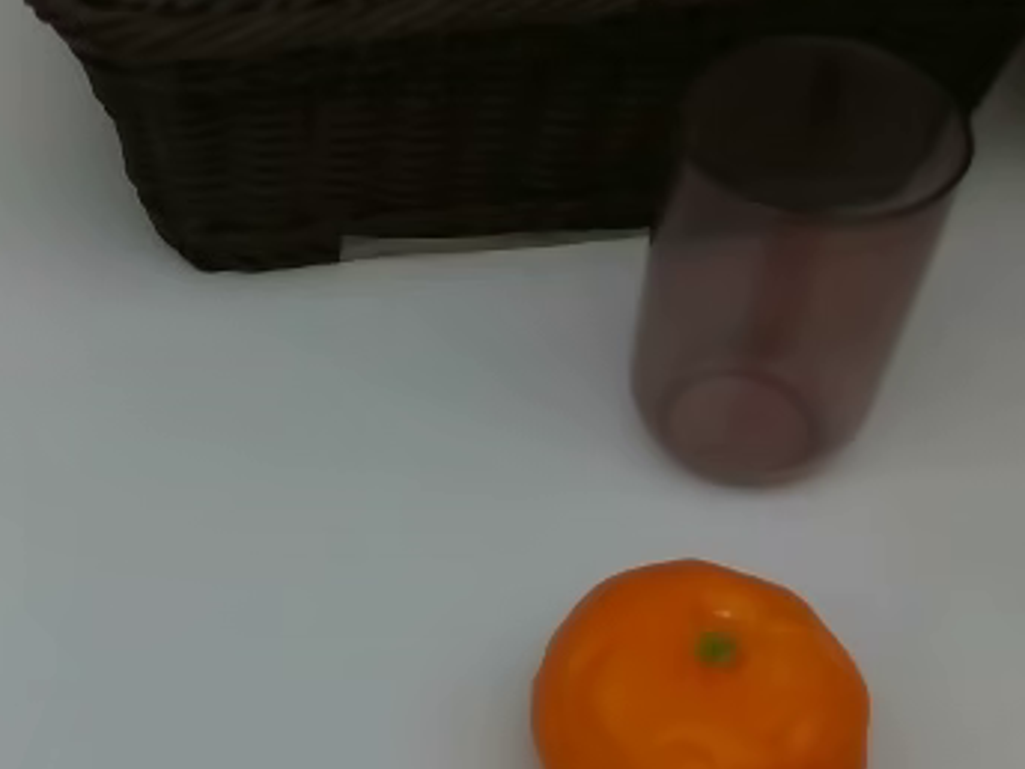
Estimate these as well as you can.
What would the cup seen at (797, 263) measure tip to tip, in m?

I make the cup seen at (797, 263) about 0.114 m.

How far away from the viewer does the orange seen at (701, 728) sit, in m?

I'd estimate 0.392 m.

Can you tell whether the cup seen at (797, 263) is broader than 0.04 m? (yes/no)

yes

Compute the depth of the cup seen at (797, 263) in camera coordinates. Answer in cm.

About 43.1 cm.

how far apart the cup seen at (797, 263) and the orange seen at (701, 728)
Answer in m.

Around 0.119 m.

